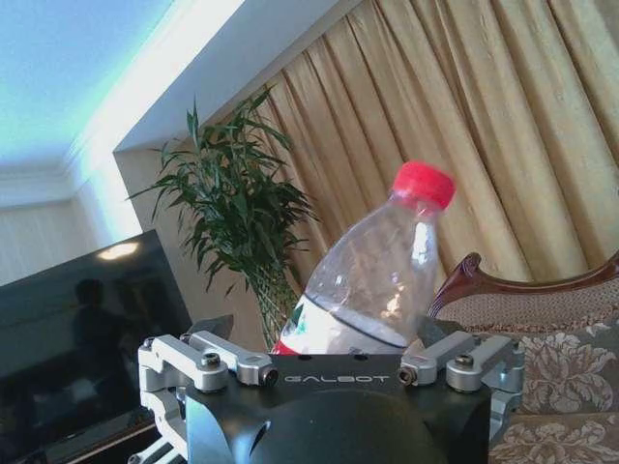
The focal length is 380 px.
Question: The spot at pixel (273, 238) or the spot at pixel (295, 254): which one is farther away from the camera?
Answer: The spot at pixel (295, 254).

Question: The spot at pixel (166, 145) or the spot at pixel (96, 349): which one is farther away from the camera?
Answer: The spot at pixel (166, 145).

Question: The spot at pixel (72, 271) or the spot at pixel (333, 130): which one is farther away from the camera?
Answer: The spot at pixel (333, 130).

Question: Using depth, how far is the spot at pixel (333, 130) from the spot at pixel (295, 254)? Give it in m. No need to be exact.
Answer: 0.9 metres.

